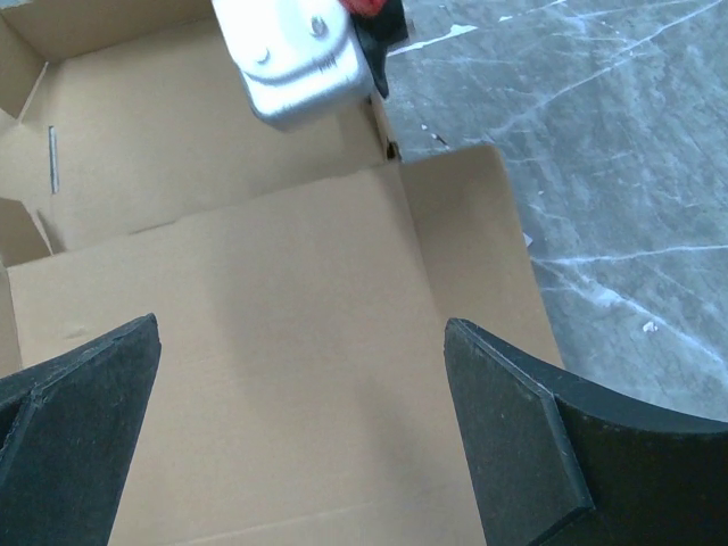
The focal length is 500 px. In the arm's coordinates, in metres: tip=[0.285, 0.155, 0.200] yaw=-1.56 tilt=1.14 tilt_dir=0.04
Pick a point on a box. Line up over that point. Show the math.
Box: at (303, 250)
Going straight down, the gripper lands at: (326, 366)
Offset right in the image ≈ -0.013 m
Offset up in the image ≈ 0.067 m
Image right, in the arm's axes = (cos(yaw), sin(yaw)) = (cos(-1.56), sin(-1.56)) = (0.011, -1.000)
Image up, in the arm's axes = (-sin(yaw), cos(yaw)) = (1.000, 0.011)
Move = offset right × image right + offset up × image up = -0.013 × (0.011, -1.000) + 0.067 × (1.000, 0.011) = (0.067, 0.014) m
New position = tip + move = (0.285, 0.155) + (0.067, 0.014) = (0.352, 0.169) m
Length of the move = √(0.067² + 0.014²) = 0.068 m
Lined up to begin with (within 0.02 m)? 0.068 ≥ 0.02, so no
